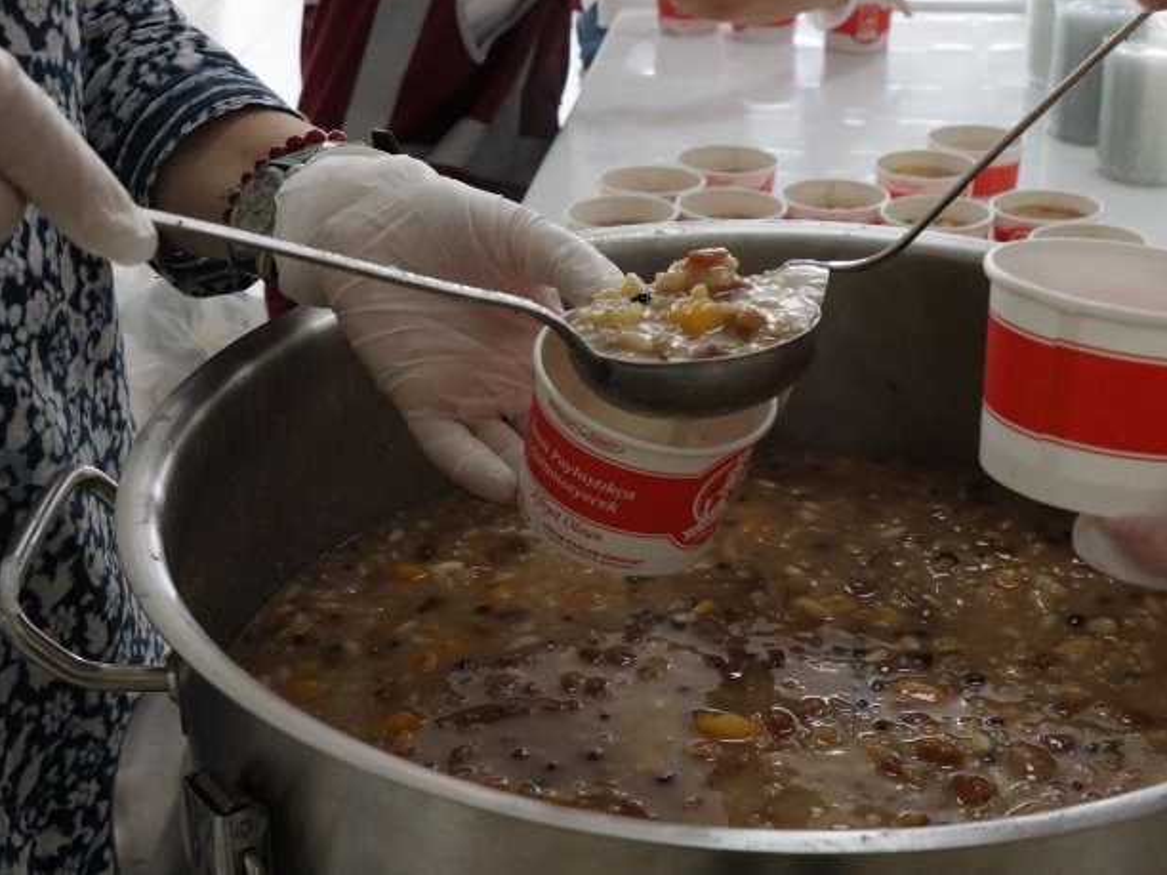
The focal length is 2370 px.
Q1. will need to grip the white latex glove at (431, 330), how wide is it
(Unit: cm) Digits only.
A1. 9

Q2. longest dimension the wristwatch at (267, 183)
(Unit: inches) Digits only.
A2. 3

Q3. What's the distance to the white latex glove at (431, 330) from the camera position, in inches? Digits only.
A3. 38

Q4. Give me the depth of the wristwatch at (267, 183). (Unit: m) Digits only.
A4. 0.97

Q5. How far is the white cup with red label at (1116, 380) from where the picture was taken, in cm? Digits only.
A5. 82

